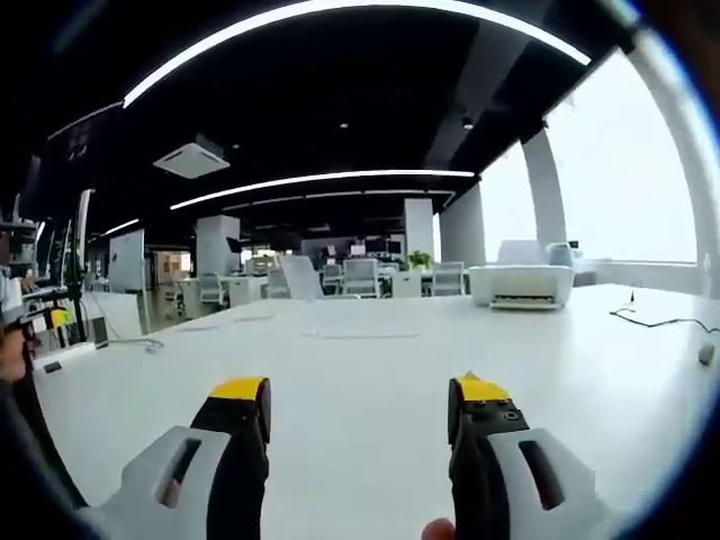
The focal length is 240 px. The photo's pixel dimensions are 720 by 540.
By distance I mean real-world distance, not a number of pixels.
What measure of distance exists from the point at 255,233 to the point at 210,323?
542.9 cm

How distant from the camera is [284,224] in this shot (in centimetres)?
554.5

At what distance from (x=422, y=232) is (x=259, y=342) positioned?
552.3 centimetres

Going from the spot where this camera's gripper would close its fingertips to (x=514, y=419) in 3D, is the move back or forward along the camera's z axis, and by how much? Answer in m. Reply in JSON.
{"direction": "back", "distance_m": 0.067}

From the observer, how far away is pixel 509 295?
2.446 feet

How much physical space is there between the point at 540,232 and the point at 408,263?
2.139 m

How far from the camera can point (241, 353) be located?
42.2 cm

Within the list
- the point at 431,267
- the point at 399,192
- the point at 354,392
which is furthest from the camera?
the point at 399,192

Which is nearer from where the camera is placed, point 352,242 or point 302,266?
point 302,266

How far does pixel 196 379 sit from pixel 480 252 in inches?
193.87

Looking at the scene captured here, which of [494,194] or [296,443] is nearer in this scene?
[296,443]

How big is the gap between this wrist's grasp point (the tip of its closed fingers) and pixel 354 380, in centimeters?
22.5

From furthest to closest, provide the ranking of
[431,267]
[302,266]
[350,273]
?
1. [431,267]
2. [350,273]
3. [302,266]

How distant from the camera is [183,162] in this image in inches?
93.79

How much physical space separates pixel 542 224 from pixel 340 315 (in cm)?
289.2

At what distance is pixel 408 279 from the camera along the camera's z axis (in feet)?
10.377

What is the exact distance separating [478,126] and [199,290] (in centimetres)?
510.2

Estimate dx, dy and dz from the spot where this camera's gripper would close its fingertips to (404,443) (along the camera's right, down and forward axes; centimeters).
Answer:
(3.2, 10.6, 5.2)

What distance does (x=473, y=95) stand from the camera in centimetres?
187.2

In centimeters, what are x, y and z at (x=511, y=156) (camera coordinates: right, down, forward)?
(236.3, -181.2, 279.2)

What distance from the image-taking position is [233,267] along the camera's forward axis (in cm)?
534.5

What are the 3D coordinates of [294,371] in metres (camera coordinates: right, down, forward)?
(-0.106, 0.161, 0.356)

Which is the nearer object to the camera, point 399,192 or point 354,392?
point 354,392

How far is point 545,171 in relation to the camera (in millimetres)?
2037

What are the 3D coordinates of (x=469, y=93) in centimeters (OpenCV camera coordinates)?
(123.9, -201.2, 186.5)

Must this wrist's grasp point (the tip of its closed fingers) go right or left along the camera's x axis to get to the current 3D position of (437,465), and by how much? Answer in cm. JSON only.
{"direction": "right", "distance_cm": 5.4}

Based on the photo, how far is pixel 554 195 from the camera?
1963 mm
